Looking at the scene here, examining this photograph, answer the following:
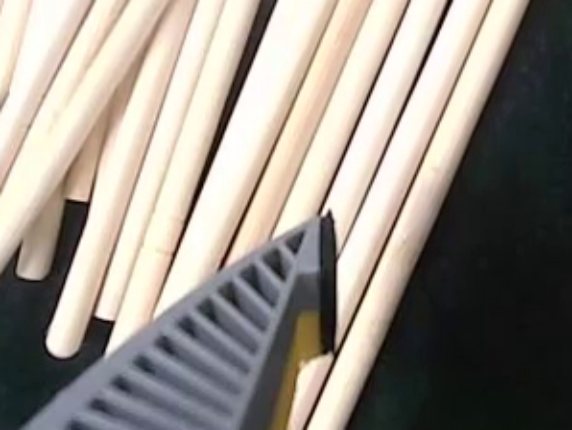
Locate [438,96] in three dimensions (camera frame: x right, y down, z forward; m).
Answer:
(0.026, -0.020, 0.145)

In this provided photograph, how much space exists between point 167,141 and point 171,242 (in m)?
0.019

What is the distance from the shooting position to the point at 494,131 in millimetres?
143

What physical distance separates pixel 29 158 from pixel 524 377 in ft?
0.317

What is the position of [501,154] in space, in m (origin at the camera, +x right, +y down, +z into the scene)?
(0.036, -0.010, 0.143)

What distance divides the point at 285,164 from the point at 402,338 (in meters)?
0.036

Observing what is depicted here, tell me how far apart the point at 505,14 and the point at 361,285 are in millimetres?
52

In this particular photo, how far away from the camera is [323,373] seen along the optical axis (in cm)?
15.1

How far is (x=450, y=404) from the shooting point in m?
0.145

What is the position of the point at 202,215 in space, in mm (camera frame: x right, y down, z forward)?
(-15, 0, 159)

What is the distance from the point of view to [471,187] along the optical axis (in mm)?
144

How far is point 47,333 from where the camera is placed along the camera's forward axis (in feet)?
0.564

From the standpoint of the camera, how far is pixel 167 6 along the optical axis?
0.529 ft

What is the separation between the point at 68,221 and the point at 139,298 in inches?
0.86

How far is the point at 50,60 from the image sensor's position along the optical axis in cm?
16.4

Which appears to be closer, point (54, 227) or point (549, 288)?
point (549, 288)

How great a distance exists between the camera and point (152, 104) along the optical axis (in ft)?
0.534

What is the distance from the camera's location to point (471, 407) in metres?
0.144
